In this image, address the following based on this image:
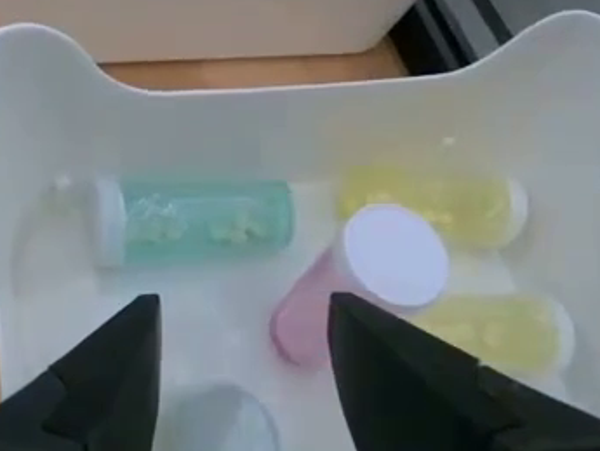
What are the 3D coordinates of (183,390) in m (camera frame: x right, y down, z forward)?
(-0.037, 0.052, 0.172)

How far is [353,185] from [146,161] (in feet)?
0.267

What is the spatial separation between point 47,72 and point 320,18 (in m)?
0.132

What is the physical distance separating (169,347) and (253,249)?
0.044 metres

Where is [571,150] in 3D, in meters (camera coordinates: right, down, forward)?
(0.092, -0.026, 0.213)

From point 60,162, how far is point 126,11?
65 mm

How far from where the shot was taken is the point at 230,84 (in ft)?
0.781

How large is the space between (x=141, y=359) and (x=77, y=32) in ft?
0.506

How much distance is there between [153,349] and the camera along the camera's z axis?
87mm

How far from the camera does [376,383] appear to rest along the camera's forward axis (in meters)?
0.091

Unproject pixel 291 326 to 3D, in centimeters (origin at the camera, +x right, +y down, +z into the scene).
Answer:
(-0.3, 3.2, 17.8)

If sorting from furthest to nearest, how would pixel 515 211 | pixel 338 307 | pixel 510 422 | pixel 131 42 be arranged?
pixel 515 211
pixel 131 42
pixel 338 307
pixel 510 422

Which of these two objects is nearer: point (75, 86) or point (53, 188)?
point (75, 86)

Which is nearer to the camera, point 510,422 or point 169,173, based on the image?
point 510,422

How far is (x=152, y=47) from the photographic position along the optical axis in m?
0.213

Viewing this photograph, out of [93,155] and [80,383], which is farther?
[93,155]

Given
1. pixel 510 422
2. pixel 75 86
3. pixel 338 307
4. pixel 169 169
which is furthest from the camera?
pixel 169 169

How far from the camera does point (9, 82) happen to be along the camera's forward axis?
0.122 meters

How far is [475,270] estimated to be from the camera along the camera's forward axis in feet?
0.751

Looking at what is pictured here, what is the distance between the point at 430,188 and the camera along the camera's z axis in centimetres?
22.0

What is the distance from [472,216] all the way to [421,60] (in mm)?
84

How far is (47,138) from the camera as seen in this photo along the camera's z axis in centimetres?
14.7

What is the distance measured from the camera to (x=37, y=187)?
158 mm
